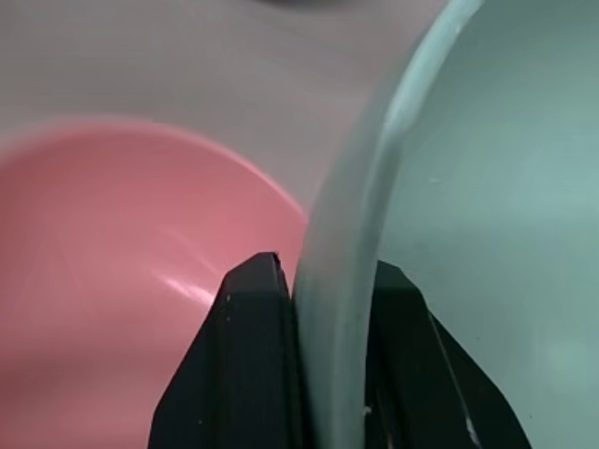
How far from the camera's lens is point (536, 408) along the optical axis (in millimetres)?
134

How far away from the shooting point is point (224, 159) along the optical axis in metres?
0.21

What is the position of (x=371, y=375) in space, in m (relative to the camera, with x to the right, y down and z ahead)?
(0.008, 0.016, 0.068)

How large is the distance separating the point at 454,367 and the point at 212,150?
0.507ft

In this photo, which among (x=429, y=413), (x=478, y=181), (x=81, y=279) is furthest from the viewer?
(x=81, y=279)

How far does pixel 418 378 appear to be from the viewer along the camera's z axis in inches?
2.60

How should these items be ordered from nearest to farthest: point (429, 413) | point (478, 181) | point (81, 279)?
point (429, 413) < point (478, 181) < point (81, 279)

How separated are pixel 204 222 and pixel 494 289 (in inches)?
4.77

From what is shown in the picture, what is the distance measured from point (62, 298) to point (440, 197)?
0.14 m

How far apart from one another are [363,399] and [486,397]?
0.53 inches

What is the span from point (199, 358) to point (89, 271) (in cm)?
15.6

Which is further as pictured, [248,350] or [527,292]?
[527,292]

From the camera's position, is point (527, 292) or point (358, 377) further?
point (527, 292)

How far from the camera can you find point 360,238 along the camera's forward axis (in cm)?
6.8

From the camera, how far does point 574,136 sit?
0.13 m

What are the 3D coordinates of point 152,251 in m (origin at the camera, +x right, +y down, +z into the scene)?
(-0.054, 0.010, 0.224)

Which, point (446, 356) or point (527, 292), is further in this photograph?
point (527, 292)

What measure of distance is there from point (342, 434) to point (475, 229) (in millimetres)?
70

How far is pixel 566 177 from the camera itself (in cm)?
13.4

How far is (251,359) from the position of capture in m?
0.07

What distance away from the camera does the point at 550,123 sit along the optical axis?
0.418 ft

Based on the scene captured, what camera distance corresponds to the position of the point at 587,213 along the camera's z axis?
13.7 centimetres

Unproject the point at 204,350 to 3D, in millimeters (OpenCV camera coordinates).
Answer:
(-11, 14, 71)
